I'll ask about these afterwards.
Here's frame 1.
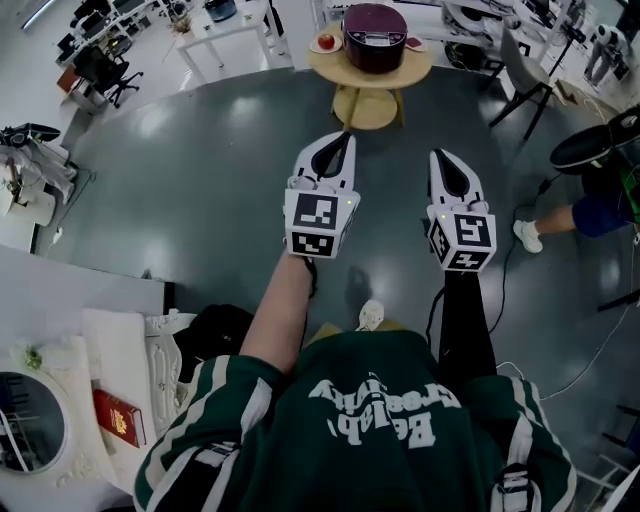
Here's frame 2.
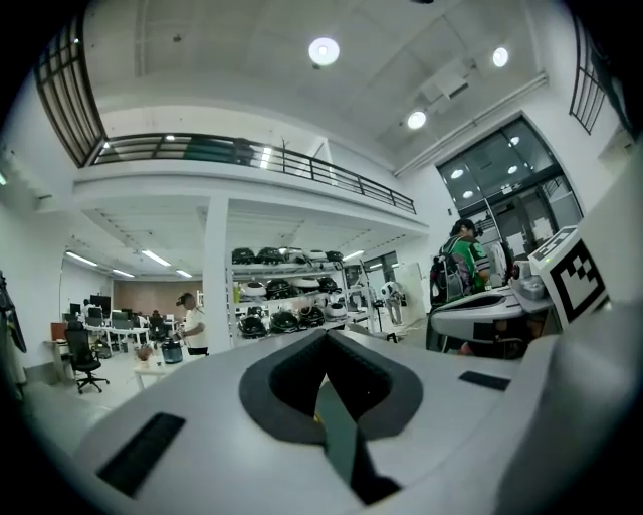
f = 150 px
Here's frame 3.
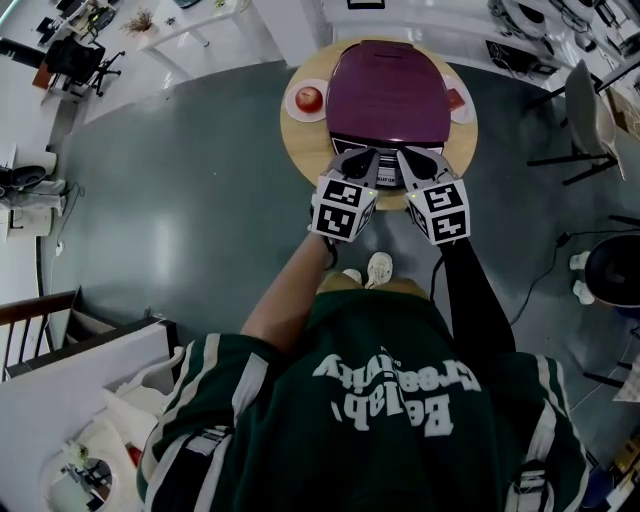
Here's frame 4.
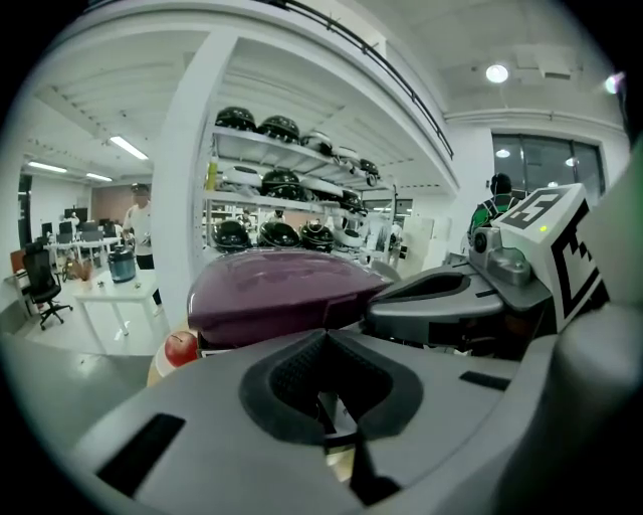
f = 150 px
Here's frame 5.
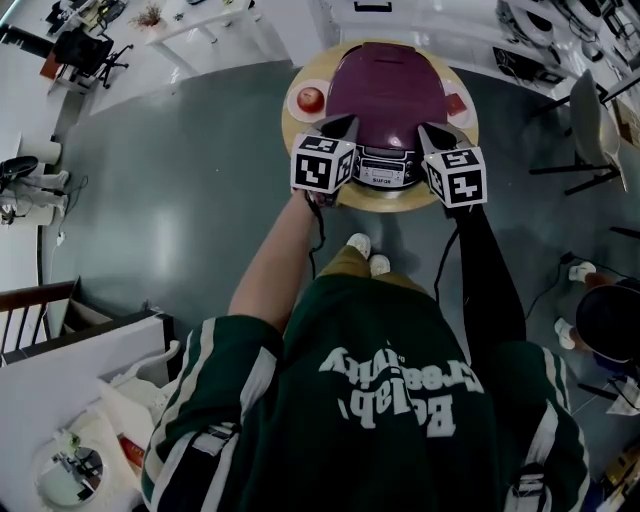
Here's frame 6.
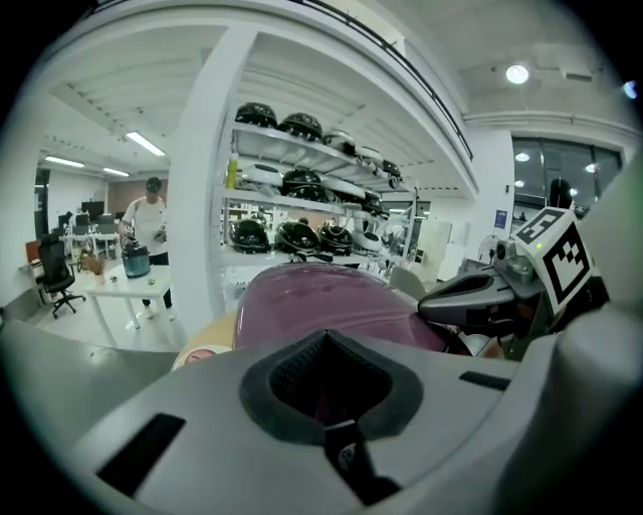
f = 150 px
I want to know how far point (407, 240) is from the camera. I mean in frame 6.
1.72 m
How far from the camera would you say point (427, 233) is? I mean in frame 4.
3.72 m
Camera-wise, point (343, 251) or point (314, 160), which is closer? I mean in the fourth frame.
Point (314, 160)
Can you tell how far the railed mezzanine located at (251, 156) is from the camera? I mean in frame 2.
2.05 m
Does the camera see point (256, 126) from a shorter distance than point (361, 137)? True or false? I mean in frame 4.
True
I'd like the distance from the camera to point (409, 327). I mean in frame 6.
0.14 m
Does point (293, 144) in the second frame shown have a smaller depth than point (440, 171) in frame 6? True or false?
False
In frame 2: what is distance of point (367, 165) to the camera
3.98 m
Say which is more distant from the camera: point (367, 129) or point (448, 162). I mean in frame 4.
Point (448, 162)
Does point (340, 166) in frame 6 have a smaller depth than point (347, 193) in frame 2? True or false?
True
